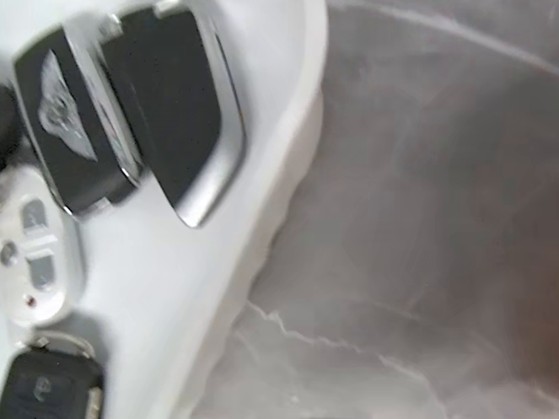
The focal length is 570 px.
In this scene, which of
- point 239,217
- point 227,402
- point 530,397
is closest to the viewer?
point 239,217

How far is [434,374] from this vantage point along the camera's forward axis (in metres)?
0.18

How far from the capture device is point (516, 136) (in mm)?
188

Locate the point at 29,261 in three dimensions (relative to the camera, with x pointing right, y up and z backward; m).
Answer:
(-0.088, -0.017, -0.206)

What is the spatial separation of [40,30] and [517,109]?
0.597ft

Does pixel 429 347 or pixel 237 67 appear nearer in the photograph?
pixel 429 347

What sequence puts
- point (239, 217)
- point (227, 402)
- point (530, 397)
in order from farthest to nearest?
1. point (227, 402)
2. point (530, 397)
3. point (239, 217)

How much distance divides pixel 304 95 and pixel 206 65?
2.65 inches

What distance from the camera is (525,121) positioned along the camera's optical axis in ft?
0.62

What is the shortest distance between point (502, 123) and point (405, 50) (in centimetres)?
4.1

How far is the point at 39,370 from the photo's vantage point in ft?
0.64

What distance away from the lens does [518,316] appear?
18.0 centimetres

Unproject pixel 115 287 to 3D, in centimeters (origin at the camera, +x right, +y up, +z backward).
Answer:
(-5.9, -2.7, -21.0)

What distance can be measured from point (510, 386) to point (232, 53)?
0.474 ft

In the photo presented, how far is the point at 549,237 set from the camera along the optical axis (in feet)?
0.59

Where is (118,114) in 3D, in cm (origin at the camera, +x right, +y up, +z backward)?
(-5.4, 3.0, -19.7)

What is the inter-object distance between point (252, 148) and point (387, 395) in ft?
0.30

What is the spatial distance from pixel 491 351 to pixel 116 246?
13.6cm

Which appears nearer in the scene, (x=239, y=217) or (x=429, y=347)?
(x=239, y=217)

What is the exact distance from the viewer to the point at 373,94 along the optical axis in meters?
0.20

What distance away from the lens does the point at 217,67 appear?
19.8 cm

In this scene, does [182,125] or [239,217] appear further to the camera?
[182,125]

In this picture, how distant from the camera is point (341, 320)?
0.19m
